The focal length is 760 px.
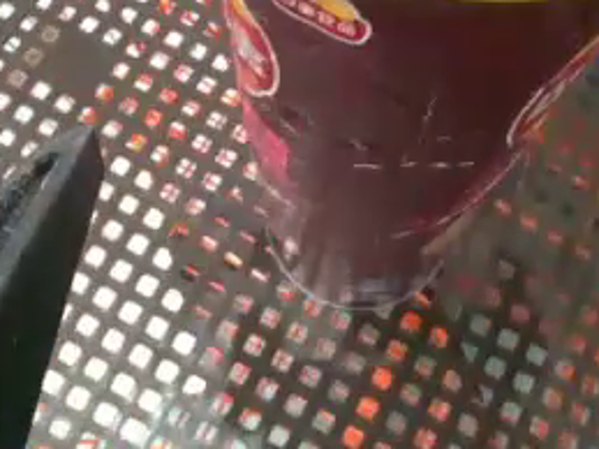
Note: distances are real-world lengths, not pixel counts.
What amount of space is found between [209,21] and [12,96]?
82 millimetres

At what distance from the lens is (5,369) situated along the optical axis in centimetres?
9.4

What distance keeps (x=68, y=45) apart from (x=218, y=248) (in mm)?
105

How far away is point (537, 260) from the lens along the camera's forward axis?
284 millimetres

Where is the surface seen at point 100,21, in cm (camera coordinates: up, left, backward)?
(8.2, 8.0, -31.1)

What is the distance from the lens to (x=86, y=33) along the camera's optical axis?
309 millimetres

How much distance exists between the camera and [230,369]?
276mm

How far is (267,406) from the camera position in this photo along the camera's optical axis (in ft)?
0.90

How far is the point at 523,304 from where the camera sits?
0.28 m

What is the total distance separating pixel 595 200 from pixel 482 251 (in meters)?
0.05

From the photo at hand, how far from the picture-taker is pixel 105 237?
28.7 cm

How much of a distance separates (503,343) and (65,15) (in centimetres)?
21.7

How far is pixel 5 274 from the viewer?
9.5 cm

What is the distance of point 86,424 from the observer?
10.59 inches

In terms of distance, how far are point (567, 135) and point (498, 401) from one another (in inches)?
4.21

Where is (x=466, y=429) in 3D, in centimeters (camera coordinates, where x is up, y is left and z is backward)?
(-7.3, -6.0, -27.2)

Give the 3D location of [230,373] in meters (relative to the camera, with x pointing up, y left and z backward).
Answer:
(-0.053, 0.024, -0.276)
